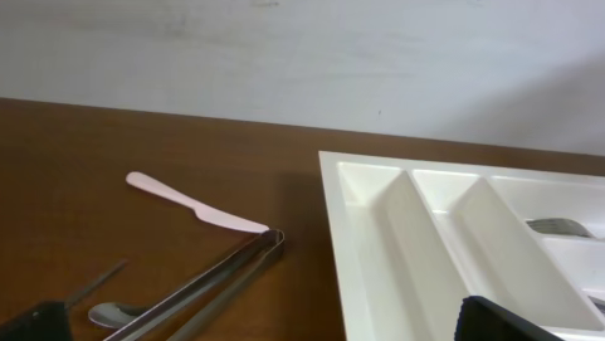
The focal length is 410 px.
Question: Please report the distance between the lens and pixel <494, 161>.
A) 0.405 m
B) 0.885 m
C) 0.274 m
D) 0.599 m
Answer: D

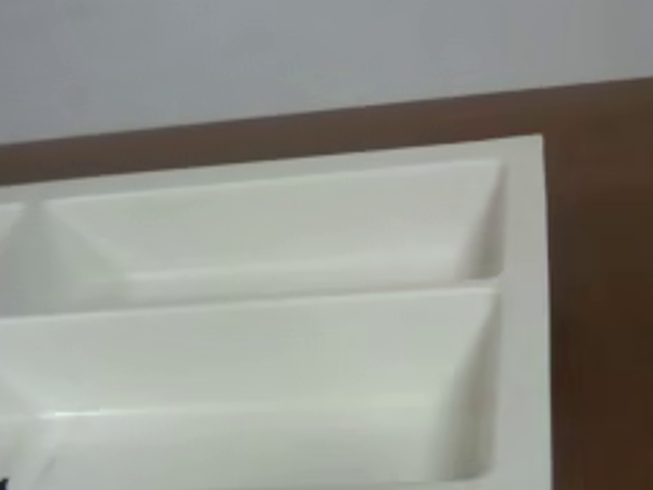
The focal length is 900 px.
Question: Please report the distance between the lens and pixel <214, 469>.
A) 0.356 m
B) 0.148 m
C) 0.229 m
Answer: A

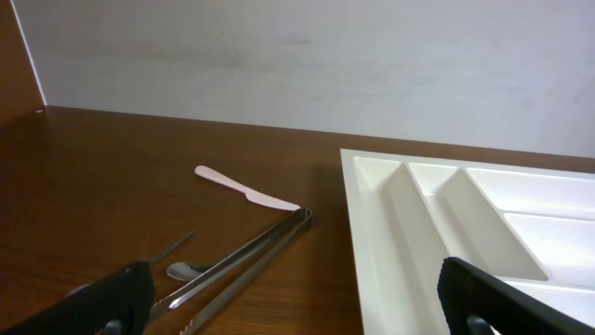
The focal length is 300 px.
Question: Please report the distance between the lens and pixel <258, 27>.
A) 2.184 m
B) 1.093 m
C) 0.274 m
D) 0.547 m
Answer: D

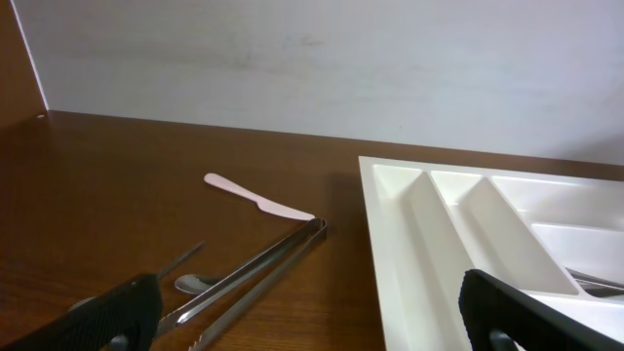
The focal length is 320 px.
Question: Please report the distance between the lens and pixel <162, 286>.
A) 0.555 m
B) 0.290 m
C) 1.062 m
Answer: B

